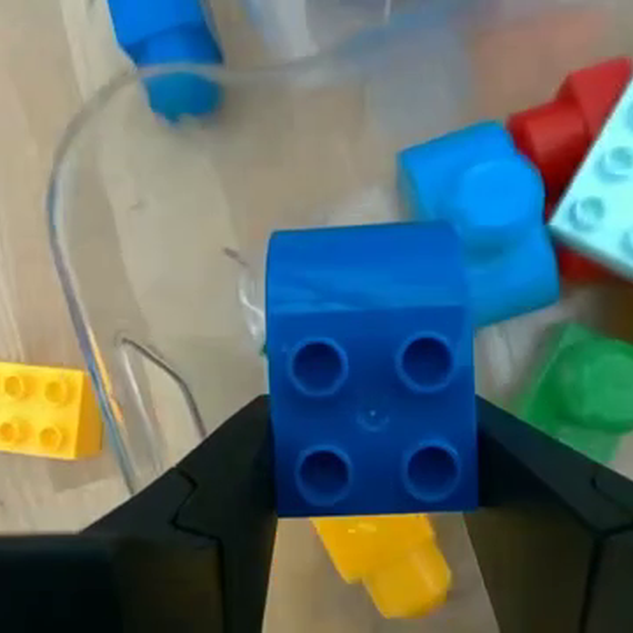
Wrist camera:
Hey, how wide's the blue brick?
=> Probably around 3.1 cm.
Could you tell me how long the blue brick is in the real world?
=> Looks like 4.5 cm.
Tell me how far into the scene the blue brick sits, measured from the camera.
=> 8.4 cm, roughly.
